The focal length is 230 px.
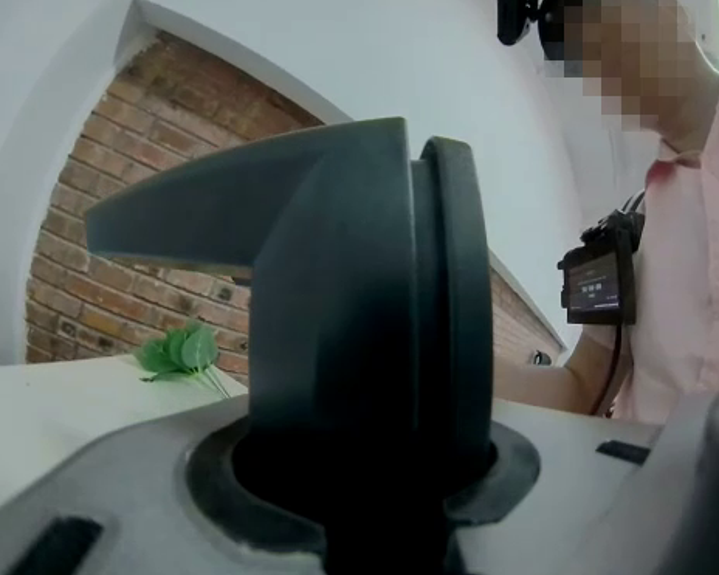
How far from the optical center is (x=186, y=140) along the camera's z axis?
1.383ft

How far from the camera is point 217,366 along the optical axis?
0.565m

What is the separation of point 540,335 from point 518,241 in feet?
5.281

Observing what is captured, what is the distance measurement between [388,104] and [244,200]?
26.32 inches

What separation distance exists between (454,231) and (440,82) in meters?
0.910

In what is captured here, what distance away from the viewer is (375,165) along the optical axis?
0.061 m

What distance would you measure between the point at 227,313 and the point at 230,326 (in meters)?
0.035

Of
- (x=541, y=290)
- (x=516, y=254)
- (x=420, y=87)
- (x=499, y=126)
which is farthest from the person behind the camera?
(x=541, y=290)

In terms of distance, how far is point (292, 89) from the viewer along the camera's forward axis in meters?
0.433

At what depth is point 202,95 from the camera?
40.5 centimetres

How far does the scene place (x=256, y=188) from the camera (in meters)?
0.065

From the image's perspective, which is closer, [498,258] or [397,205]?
[397,205]

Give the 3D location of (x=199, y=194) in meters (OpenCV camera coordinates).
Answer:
(-0.056, -0.031, 0.068)

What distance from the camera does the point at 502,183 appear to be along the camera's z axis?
0.923m

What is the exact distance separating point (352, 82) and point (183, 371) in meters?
0.733

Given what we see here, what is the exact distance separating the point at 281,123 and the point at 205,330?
1.820 feet

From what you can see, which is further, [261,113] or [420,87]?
[420,87]

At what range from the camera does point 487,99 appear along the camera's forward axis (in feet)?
2.529

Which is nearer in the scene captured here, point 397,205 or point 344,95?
point 397,205

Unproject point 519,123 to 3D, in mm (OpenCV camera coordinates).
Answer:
(912, -908, 972)

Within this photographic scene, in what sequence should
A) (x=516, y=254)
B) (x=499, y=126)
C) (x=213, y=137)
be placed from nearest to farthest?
(x=213, y=137) → (x=499, y=126) → (x=516, y=254)

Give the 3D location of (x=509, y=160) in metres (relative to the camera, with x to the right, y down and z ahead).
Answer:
(0.740, -0.613, 0.931)

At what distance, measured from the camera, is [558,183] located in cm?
147.4
